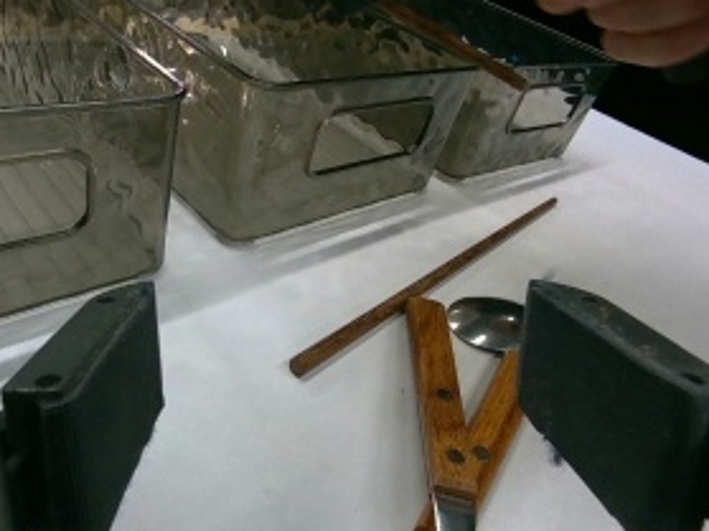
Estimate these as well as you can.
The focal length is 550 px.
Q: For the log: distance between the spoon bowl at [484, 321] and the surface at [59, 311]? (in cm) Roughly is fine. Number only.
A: 17
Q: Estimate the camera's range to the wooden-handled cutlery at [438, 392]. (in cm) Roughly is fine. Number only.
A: 19
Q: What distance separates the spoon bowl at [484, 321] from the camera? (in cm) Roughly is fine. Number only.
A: 25
